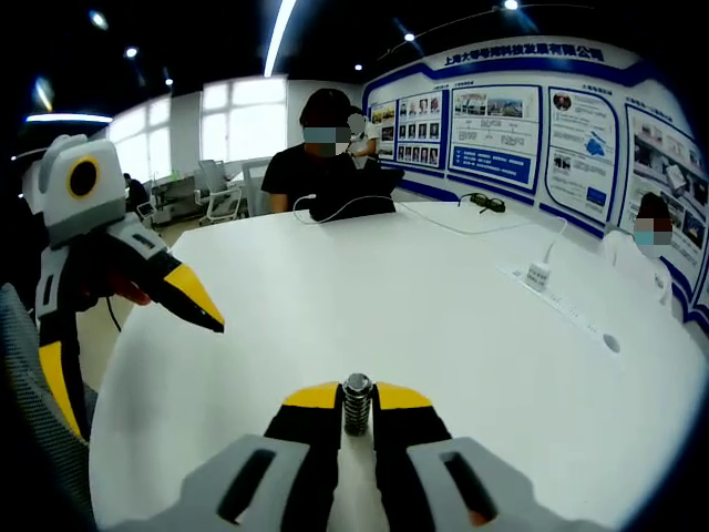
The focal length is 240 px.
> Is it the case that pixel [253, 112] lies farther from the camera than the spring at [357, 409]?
Yes
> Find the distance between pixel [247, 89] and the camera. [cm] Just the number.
300.6
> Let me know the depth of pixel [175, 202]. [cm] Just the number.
328.8
